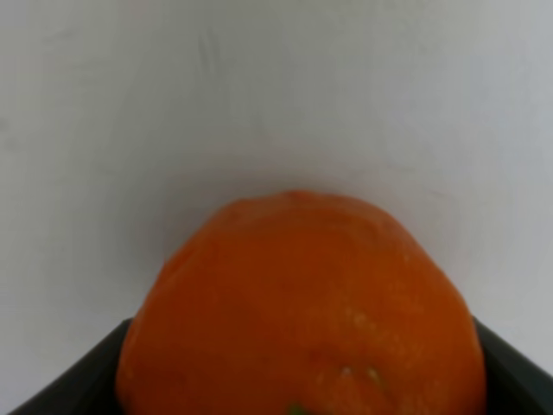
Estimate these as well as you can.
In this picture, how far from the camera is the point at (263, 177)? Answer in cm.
around 11.8 centimeters
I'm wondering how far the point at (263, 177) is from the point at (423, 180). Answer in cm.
around 3.6 centimeters
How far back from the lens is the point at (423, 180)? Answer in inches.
around 4.6 inches
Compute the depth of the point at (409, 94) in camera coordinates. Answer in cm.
around 11.2 centimeters
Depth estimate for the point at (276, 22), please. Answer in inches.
around 4.3 inches
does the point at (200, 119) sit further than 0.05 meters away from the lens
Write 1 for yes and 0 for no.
1
